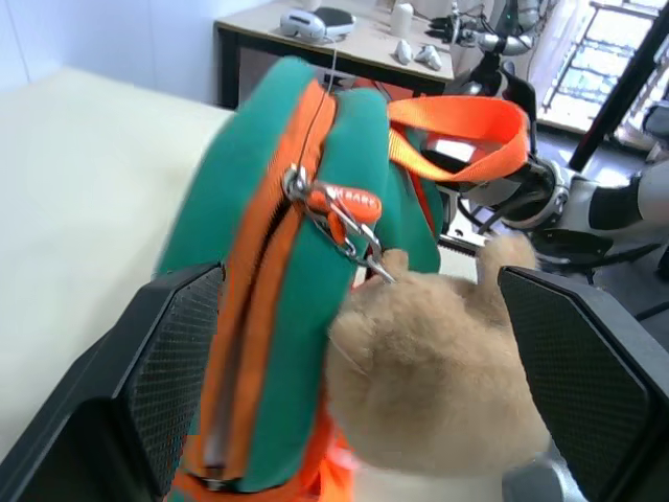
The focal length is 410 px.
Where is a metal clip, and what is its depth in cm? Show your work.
Position in the image: (298, 188)
Edge pixels: (328, 238), (352, 215)
Apparent size = √((352 − 328)² + (238 − 215)²) = 33 px
Actual size ≈ 1.0 cm
Distance = focal length × actual size ÷ apparent size = 410 × 1.0 ÷ 33 = 12.4 cm
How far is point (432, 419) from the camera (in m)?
0.117
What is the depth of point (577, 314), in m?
0.072
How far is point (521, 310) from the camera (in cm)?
9.3
